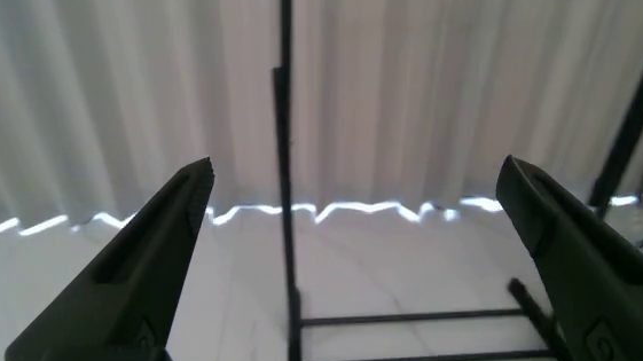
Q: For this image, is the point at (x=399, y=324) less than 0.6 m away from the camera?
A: no
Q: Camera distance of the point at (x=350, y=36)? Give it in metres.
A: 1.295 m
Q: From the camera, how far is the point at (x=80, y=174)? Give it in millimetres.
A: 1429 mm
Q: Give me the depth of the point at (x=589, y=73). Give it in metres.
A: 1.428 m
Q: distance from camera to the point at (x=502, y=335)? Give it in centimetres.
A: 104.8 cm
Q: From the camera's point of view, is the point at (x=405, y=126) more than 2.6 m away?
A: no
